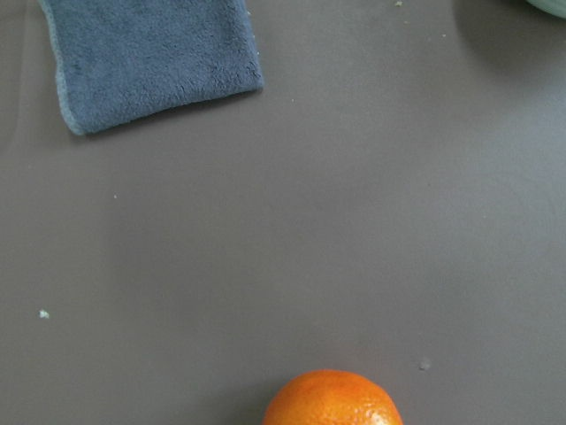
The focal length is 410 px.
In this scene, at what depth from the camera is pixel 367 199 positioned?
243mm

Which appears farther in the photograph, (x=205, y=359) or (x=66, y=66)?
(x=66, y=66)

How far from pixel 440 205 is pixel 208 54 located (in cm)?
16.8

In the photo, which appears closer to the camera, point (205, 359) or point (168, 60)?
point (205, 359)

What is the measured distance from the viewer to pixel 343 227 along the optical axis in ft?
0.79

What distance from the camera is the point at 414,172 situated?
0.24 m

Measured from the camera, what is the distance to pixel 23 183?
25.7 centimetres

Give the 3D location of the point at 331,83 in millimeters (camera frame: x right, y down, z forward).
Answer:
(29, -80, 256)

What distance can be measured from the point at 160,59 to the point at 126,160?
6.6 centimetres

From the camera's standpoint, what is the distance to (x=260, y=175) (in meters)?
0.25

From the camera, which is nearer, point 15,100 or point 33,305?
point 33,305

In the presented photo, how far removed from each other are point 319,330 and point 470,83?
175 millimetres

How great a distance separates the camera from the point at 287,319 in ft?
0.77

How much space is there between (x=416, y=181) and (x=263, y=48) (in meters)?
0.13

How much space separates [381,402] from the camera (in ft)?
0.62

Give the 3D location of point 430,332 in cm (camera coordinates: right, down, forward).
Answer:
(8.2, 6.8, 22.8)

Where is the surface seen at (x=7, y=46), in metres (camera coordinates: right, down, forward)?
(-0.187, -0.111, 0.274)

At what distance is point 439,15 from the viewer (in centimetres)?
25.9

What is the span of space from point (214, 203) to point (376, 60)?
135mm

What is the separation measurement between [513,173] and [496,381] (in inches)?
4.64

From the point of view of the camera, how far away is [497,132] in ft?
0.80
